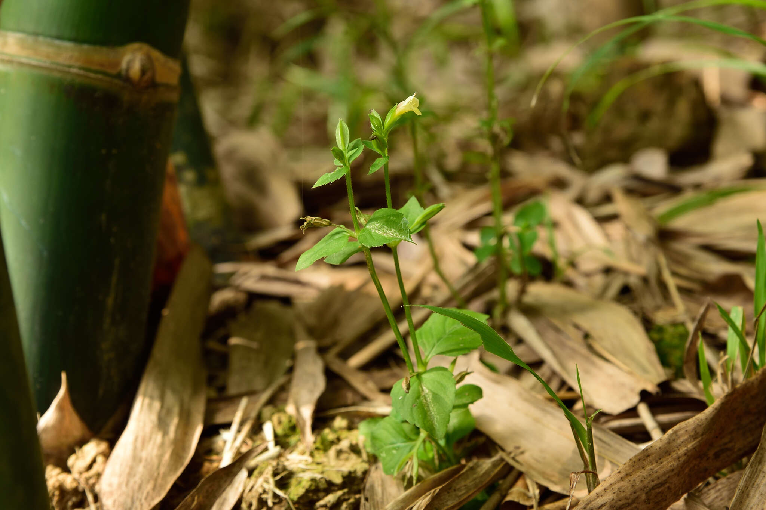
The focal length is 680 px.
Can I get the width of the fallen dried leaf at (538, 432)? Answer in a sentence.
That'd be about 0.039 m.
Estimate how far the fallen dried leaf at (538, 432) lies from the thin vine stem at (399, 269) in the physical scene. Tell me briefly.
Looks like 0.126 m.
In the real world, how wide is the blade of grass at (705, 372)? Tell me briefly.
Around 0.005 m across.
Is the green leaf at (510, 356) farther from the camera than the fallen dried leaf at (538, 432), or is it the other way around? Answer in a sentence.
The fallen dried leaf is further away.
